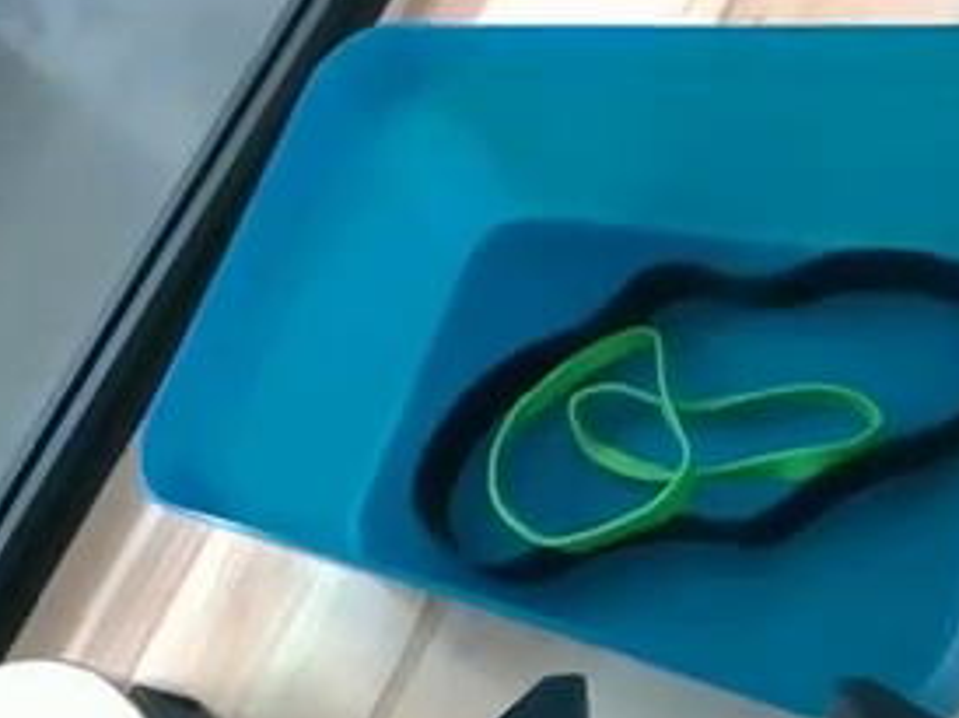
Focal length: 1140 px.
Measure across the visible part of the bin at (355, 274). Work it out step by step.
Physical size ≈ 13.7 cm
Edge pixels: (537, 625), (723, 26)
Apparent size = sqrt((723 - 537)^2 + (625 - 26)^2) = 627 px
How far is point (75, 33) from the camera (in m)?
2.054
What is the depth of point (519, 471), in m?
0.286
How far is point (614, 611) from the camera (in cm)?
26.3
